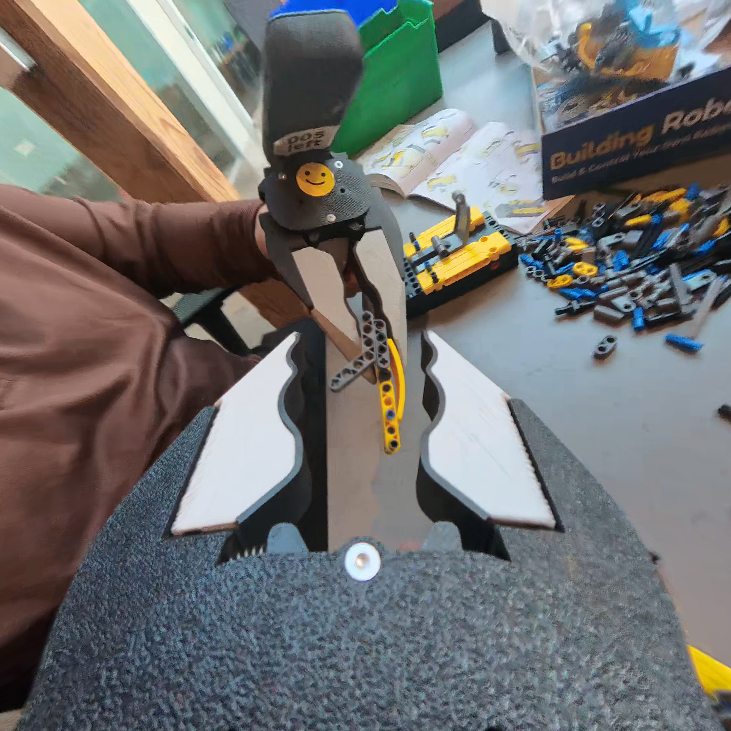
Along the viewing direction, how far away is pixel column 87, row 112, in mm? roughly 664 millimetres
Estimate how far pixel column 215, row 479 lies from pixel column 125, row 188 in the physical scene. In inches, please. roughly 41.3 inches
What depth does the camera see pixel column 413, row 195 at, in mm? roughly 388 millimetres
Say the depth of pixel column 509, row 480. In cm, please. roughly 7.0 centimetres
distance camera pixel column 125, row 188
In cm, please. roughly 79.3 centimetres
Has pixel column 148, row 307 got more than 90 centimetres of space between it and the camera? nope
